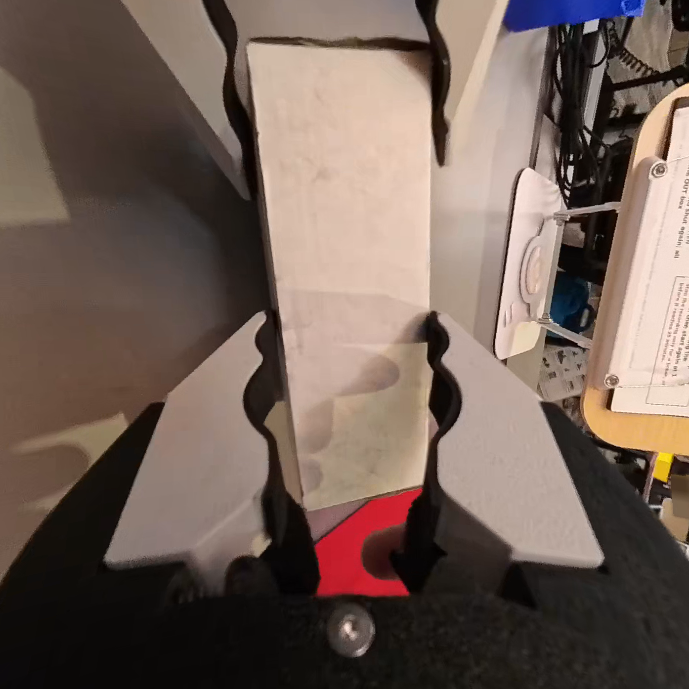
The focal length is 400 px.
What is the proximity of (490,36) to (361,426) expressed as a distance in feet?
0.402

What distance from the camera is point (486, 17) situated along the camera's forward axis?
0.328 feet

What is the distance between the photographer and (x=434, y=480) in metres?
0.072

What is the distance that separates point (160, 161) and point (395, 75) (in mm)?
111

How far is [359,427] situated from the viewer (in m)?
0.145

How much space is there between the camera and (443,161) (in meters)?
0.141

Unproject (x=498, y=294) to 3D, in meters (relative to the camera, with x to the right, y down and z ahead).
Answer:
(0.186, -0.059, 0.469)

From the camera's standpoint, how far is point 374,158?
0.121 meters

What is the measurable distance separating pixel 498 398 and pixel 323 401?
0.216 feet

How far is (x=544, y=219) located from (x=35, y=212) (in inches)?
21.33

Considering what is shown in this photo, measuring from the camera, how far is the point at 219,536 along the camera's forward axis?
65 millimetres

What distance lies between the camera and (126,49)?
16.1cm

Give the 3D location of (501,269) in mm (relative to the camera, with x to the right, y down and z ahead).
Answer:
(187, -87, 463)

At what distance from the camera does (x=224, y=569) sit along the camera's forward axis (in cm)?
6.6

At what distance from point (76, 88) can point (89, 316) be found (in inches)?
3.29

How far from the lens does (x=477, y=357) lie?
105mm

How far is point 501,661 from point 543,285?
1.984 feet

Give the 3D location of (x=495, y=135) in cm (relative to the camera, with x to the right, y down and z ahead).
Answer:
(15.0, -20.4, 39.2)
